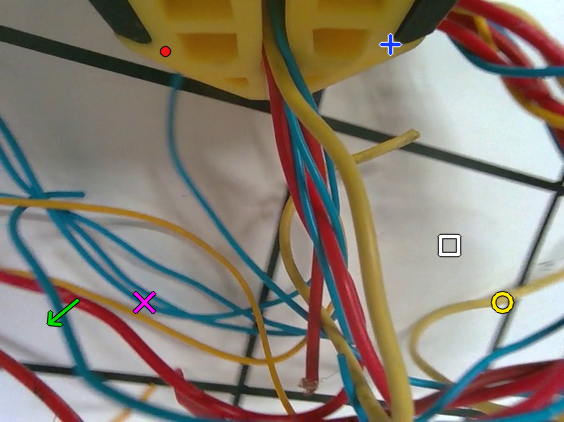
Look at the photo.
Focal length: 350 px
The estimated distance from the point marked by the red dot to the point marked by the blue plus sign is 0.04 meters.
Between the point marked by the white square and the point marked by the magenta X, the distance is 0.11 meters.
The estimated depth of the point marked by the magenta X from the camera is 0.11 meters.
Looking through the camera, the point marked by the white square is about 0.13 meters away.
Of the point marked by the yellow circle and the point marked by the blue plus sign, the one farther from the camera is the point marked by the yellow circle.
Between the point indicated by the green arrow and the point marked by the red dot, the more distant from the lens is the point indicated by the green arrow.
